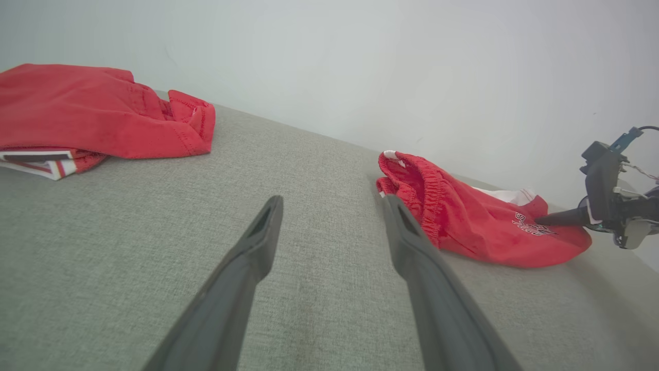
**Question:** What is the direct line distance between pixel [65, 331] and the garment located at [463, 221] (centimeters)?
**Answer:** 32cm

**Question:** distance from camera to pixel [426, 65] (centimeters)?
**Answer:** 53cm

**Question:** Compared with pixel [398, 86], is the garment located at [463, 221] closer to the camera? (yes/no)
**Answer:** yes

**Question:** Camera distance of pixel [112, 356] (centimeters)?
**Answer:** 13cm

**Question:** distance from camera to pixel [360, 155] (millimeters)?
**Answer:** 400mm

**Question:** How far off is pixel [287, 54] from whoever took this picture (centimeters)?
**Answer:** 52cm

